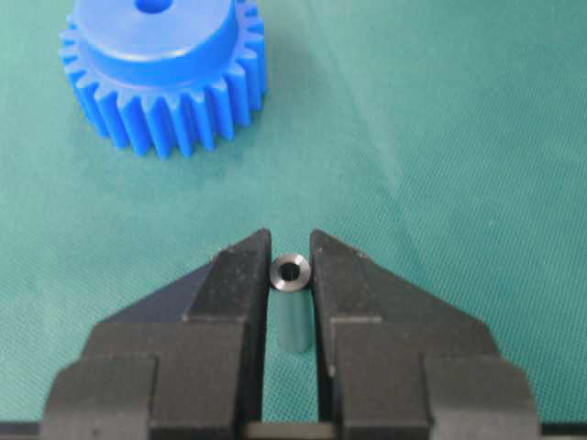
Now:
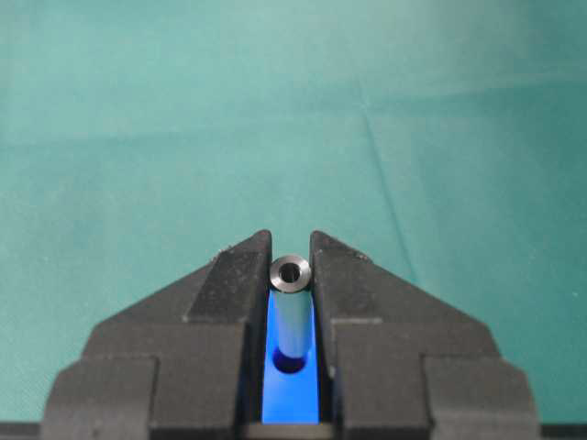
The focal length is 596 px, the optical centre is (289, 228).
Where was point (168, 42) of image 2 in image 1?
out of view
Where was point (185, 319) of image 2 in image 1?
on the gripper
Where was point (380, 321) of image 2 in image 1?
on the gripper
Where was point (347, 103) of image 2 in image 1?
out of view
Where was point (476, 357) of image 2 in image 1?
on the gripper
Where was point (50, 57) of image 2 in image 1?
out of view
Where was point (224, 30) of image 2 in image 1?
out of view
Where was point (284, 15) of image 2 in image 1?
out of view
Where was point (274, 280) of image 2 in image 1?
moved
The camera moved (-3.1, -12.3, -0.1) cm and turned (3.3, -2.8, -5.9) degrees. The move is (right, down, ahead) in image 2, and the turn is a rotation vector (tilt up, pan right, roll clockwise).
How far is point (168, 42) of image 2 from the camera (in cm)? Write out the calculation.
Same point in image 1: out of view, so can't triangulate
Estimated depth: about 39.1 cm
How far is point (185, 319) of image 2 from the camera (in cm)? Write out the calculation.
Same point in image 1: it moves with the camera, so can't triangulate
Estimated depth: about 9.6 cm
